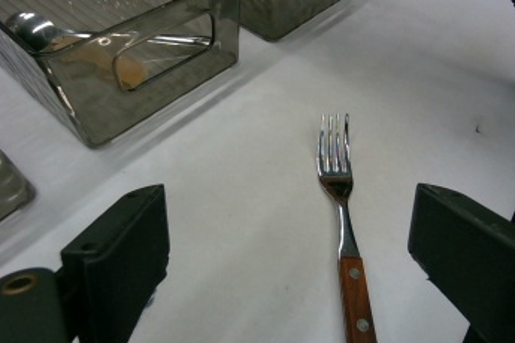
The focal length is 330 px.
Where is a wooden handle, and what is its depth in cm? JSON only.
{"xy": [361, 342], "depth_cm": 15.9}
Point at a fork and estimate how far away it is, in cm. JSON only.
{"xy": [333, 154], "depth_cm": 23.9}
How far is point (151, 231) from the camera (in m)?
0.087
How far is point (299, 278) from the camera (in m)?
0.185
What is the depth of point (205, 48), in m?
0.247
